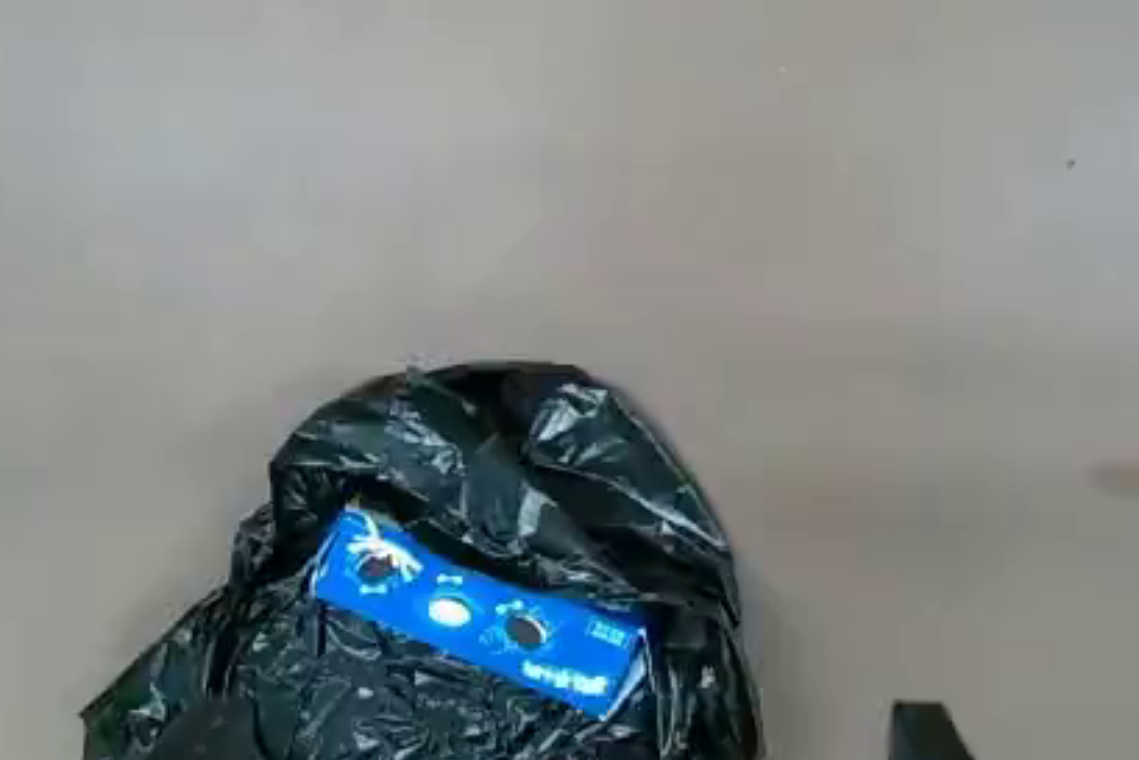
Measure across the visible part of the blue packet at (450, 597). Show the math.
True size ~ 18.5 cm
Endpoints: (324, 544), (642, 678)
Apparent size = sqrt((642 - 324)**2 + (678 - 544)**2) = 345 px
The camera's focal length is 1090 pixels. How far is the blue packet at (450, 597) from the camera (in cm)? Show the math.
Depth = focal length * true size / apparent size = 1090 * 18.5 / 345 = 58.4 cm
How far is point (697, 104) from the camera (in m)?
0.608
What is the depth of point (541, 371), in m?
0.605
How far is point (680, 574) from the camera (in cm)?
59.3
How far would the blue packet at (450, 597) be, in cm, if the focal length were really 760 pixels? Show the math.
Depth = focal length * true size / apparent size = 760 * 18.5 / 345 = 40.8 cm
